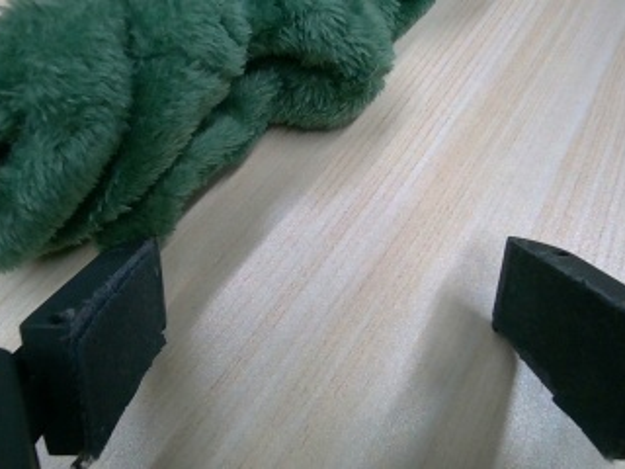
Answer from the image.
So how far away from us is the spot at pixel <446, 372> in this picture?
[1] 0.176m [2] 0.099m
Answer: 2
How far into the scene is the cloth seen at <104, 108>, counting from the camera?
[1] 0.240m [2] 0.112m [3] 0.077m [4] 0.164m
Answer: 3
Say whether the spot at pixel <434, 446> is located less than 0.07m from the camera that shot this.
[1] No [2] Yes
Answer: 1
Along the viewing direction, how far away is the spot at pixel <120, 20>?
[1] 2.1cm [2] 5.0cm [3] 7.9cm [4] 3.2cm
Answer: 3
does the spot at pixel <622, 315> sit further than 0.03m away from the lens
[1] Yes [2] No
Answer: 1
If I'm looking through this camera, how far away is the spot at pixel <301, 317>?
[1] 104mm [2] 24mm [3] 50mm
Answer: 1
